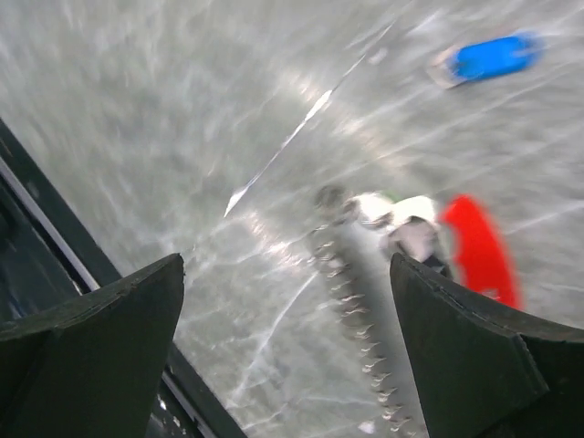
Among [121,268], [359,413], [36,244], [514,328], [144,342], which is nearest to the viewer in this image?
[514,328]

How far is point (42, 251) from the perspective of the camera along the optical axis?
1.047 ft

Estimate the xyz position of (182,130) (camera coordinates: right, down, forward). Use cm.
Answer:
(-9.3, -6.9, 28.4)

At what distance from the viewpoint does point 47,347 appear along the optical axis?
69mm

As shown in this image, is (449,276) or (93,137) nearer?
(449,276)

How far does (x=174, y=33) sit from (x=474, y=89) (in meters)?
0.23

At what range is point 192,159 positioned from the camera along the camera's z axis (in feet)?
0.92

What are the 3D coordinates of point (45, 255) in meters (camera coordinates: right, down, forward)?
(-0.227, 0.035, 0.318)

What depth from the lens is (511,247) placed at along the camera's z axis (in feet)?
0.70

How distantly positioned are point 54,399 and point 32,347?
0.01 metres

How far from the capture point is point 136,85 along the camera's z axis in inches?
11.82

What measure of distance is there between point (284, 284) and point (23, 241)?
0.25 metres

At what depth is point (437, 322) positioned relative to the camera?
0.326ft

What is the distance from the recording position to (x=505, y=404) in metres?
0.07

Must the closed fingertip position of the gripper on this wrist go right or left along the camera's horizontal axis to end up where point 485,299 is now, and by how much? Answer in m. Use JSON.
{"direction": "right", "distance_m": 0.055}

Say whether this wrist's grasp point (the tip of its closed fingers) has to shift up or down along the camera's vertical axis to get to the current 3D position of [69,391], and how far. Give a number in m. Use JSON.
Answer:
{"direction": "down", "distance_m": 0.019}

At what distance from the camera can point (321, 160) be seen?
25.0 centimetres

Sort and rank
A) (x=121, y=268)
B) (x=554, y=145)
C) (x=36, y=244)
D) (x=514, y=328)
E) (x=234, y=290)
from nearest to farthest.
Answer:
(x=514, y=328) < (x=554, y=145) < (x=234, y=290) < (x=121, y=268) < (x=36, y=244)

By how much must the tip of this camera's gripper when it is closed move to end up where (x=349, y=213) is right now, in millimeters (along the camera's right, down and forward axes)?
(40, -21, 92)

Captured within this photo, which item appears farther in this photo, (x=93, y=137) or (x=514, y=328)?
(x=93, y=137)

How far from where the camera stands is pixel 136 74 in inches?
11.85

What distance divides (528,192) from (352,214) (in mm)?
106

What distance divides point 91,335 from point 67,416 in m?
0.02

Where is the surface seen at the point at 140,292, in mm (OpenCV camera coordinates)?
(-48, 23, 109)

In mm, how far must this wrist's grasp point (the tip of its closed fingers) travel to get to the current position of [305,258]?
101

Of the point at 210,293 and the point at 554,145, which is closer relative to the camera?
the point at 554,145

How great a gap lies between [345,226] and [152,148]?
0.559 ft
